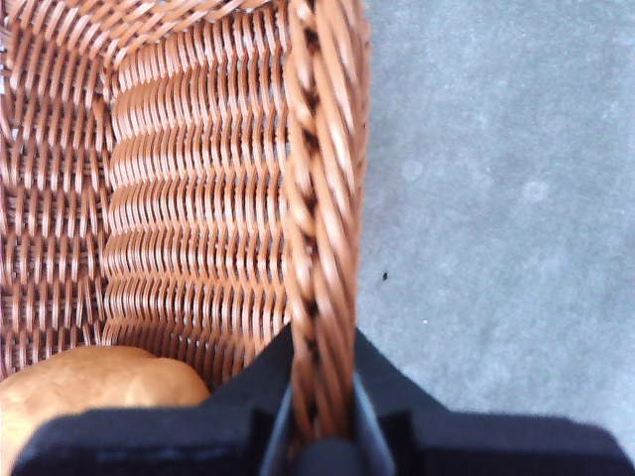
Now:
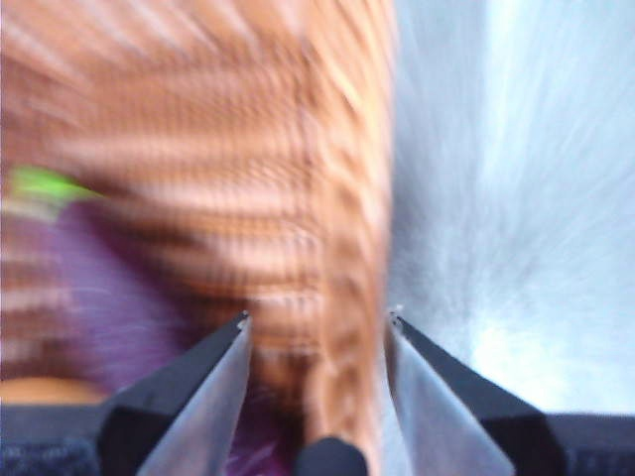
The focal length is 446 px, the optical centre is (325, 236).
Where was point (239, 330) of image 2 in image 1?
on the gripper
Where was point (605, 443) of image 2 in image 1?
on the gripper
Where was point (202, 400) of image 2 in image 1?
on the gripper
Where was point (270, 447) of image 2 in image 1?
out of view
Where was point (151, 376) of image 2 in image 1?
on the gripper
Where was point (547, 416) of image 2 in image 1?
on the gripper
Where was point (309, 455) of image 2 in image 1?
out of view
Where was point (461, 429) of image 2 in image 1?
on the gripper
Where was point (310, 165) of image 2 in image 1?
out of view
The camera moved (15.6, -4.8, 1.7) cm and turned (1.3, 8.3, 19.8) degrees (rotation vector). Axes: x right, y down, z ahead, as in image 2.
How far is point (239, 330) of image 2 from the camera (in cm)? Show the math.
Match in image 1: it moves with the camera, so can't triangulate
Depth by eye ≈ 11.3 cm
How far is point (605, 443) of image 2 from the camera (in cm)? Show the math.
Match in image 1: it moves with the camera, so can't triangulate
Depth by eye ≈ 5.5 cm
